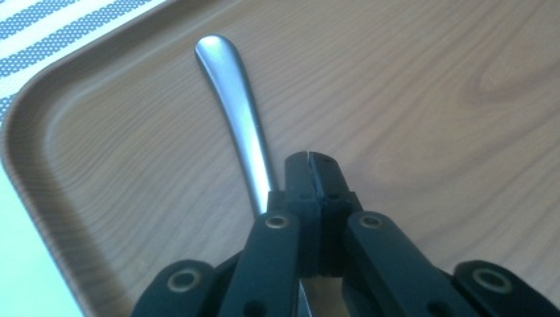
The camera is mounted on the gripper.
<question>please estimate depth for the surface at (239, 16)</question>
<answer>14.1cm.</answer>
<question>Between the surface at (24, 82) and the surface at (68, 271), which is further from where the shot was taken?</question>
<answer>The surface at (24, 82).</answer>
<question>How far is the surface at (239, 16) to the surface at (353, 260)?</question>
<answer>12.4cm.</answer>
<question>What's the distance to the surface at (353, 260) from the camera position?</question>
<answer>7.1cm.</answer>
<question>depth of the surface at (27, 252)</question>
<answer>10.7cm.</answer>
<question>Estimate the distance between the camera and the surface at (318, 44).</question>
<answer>13.7cm.</answer>
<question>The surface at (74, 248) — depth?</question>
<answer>9.9cm.</answer>
